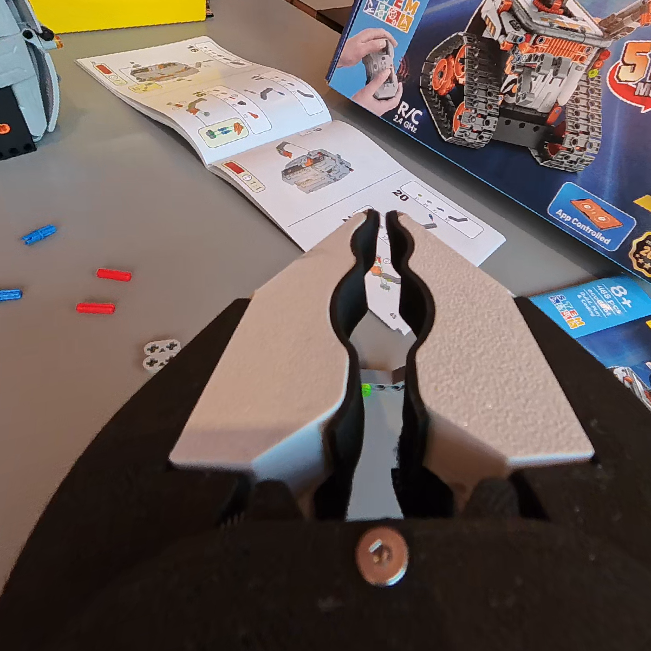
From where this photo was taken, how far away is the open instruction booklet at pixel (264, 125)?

about 33.0 cm

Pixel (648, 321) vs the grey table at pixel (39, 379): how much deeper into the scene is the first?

about 4.3 cm

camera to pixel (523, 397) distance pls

about 7.2 cm

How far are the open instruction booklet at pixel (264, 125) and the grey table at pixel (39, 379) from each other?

about 22.2 cm

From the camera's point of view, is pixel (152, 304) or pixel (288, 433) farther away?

pixel (152, 304)

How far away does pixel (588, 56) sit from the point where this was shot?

about 23.4 cm

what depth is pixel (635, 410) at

about 6.8 cm

